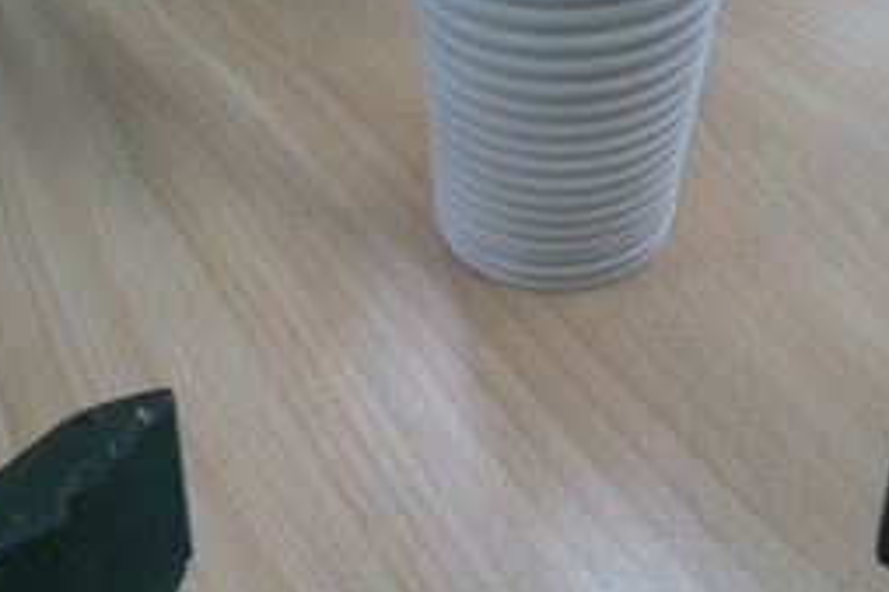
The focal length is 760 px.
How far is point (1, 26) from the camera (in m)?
0.33
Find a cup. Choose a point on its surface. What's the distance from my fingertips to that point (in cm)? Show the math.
Where the fingertips would meet: at (524, 418), depth ~ 11.2 cm
Cup: at (565, 36), depth ~ 15.7 cm
Ahead = object depth - fingertip depth = 15.7 - 11.2 = 4.5 cm
Right of the fingertips ~ 1.2 cm
Down from the fingertips ~ -7.6 cm
Straight-line distance = sqrt(ahead**2 + right**2 + down**2) = sqrt(4.5**2 + 1.2**2 + (-7.6)**2) = 8.9 cm
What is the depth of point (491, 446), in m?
0.19
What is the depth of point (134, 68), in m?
0.30
